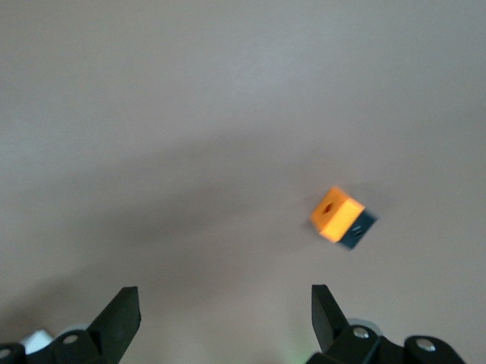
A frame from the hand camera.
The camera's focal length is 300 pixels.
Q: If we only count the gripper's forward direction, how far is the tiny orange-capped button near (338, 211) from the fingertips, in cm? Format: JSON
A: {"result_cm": 30.7}
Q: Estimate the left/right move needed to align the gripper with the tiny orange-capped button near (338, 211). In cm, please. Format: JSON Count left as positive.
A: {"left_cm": -16.4}
